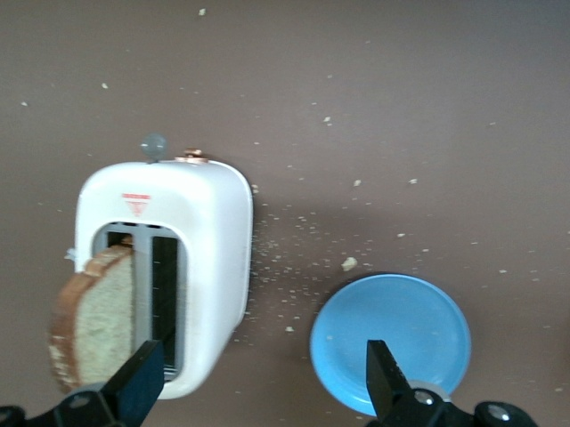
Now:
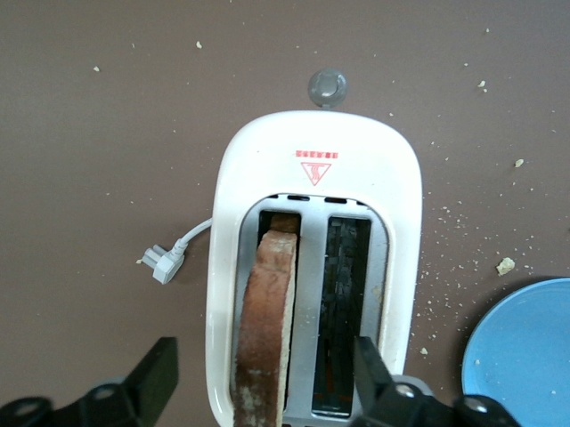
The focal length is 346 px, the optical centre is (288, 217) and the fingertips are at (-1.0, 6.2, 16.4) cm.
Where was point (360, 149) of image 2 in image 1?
[165, 193]
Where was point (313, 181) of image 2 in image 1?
[135, 213]
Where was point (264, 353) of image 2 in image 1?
[63, 326]
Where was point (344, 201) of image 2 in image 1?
[158, 227]
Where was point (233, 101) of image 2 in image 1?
[134, 132]
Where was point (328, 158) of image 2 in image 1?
[143, 199]
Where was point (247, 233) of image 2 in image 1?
[98, 247]
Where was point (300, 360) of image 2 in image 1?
[138, 333]
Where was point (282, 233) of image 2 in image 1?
[121, 247]
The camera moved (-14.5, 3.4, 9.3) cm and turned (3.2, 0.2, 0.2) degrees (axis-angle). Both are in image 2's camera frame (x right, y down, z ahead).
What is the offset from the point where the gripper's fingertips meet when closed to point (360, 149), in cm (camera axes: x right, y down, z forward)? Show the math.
In image 1: (165, 193)
Lens distortion: small
Corrected for the turn = (165, 193) rotated by (-3.2, -0.2, -0.2) degrees = (164, 213)
Disparity in x = 164 - 360 = -196 px
Pixels from centre = 164 - 288 = -124 px
Depth = (focal length * move right - pixels from centre * move ahead) / disparity = (346 * (-14.5) - (-124) * 9.3) / (-196) = (-5017 - (-1153.2)) / (-196) = -3863.8 / (-196) = 19.7 cm
Right of the camera = (x - centre x) * depth / focal length = (360 - 288) * 19.7 / 346 = 4.1 cm
Down from the camera = (y - centre y) * depth / focal length = (149 - 217) * 19.7 / 346 = -3.9 cm
From the fingertips = (right, down, depth) - fingertips = (4.1, -3.9, 19.7) - (-1.0, 6.2, 16.4) = (5.1, -10.1, 3.3) cm
Would the fingertips close on that exact spot? no
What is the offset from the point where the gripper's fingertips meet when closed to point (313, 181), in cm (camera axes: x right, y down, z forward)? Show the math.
In image 1: (135, 213)
Lens distortion: small
Corrected for the turn = (135, 213) rotated by (-3.2, -0.2, -0.2) degrees = (133, 233)
Disparity in x = 133 - 313 = -180 px
Pixels from centre = 133 - 288 = -155 px
Depth = (focal length * move right - pixels from centre * move ahead) / disparity = (346 * (-14.5) - (-155) * 9.3) / (-180) = (-5017 - (-1441.5)) / (-180) = -3575.5 / (-180) = 19.9 cm
Right of the camera = (x - centre x) * depth / focal length = (313 - 288) * 19.9 / 346 = 1.4 cm
Down from the camera = (y - centre y) * depth / focal length = (181 - 217) * 19.9 / 346 = -2.1 cm
From the fingertips = (right, down, depth) - fingertips = (1.4, -2.1, 19.9) - (-1.0, 6.2, 16.4) = (2.4, -8.3, 3.5) cm
Would the fingertips close on that exact spot? no
